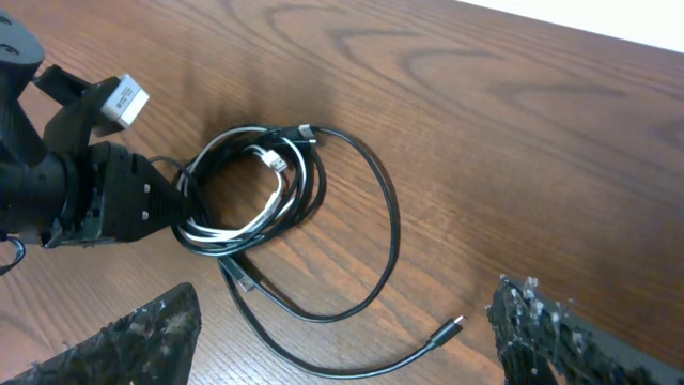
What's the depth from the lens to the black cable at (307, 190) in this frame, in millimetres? ~322 millimetres
